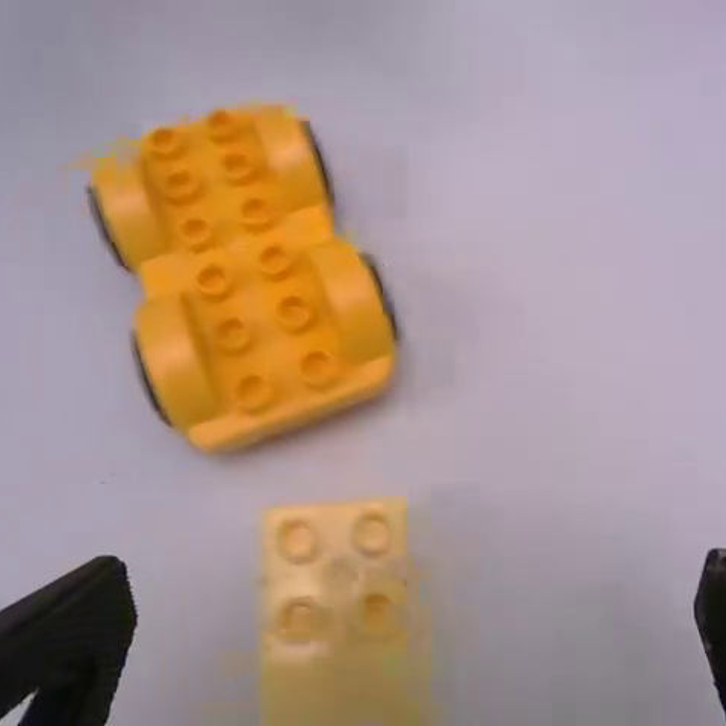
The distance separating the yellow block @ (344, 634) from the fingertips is 3.6 centimeters.
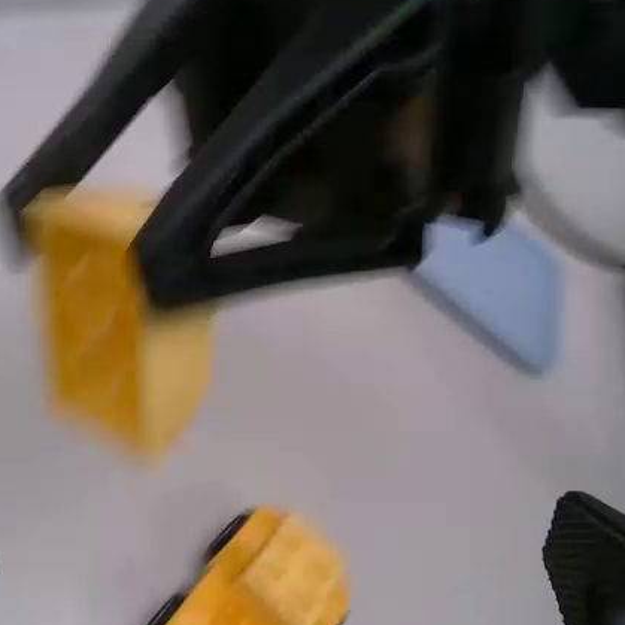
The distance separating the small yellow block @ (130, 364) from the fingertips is 4.3 centimeters.
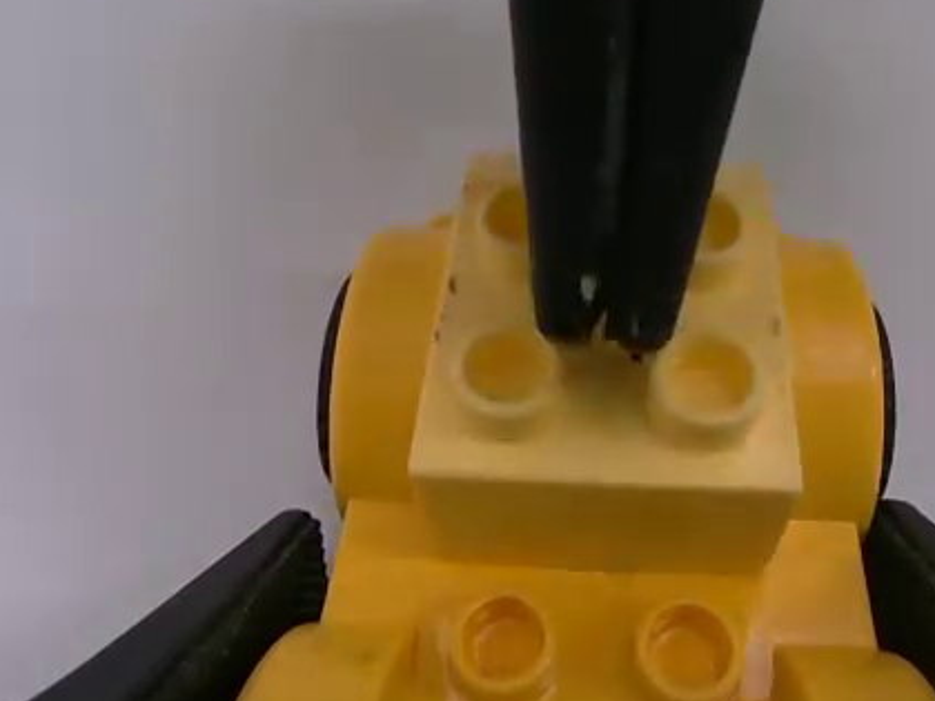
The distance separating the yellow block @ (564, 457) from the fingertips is 2.9 centimeters.
